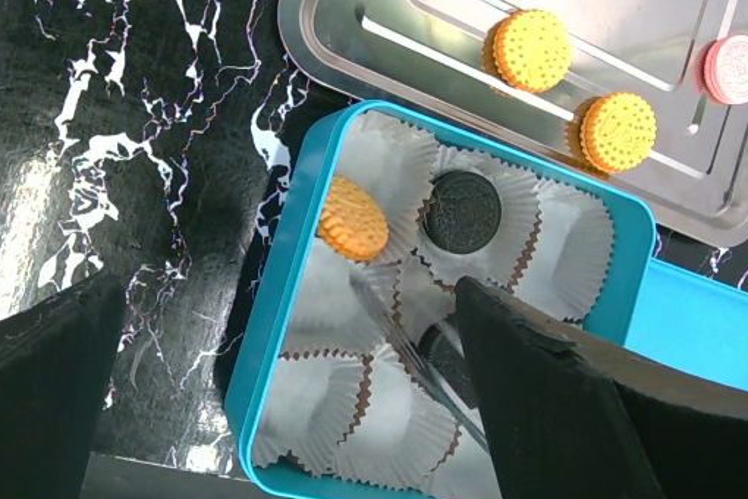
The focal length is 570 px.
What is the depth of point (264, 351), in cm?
25.4
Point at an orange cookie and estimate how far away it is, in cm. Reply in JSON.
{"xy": [354, 228], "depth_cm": 28.2}
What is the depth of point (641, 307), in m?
0.37
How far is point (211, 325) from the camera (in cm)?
29.9
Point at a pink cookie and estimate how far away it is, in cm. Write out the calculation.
Position in the image: (735, 63)
Endpoints: (735, 35), (735, 103)
Size in the image = 103 - 35 = 68 px
Real size ≈ 4.4 cm
Depth = focal length × real size / size in the image = 570 × 4.4 / 68 = 36.9 cm
